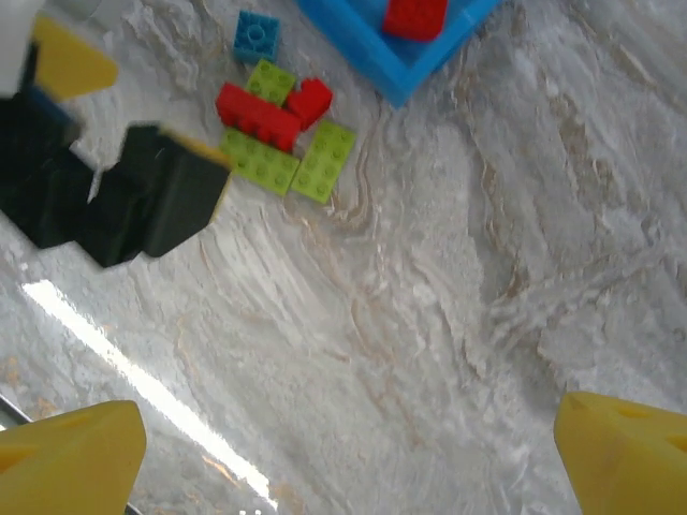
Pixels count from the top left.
[request] Printing this photo line by line beginning at the top, would the small red block at (x=415, y=20) start printing later than the lime green brick at (x=256, y=161)?
[reply] no
[request] To shift the view from the lime green brick at (x=256, y=161) toward the small red block at (x=415, y=20), should the camera pan right or left?
[reply] right
[request] If the picture were reflected across its vertical centre line, is the small red block at (x=415, y=20) then to the left or right of the lime green brick at (x=256, y=161)?
[reply] left
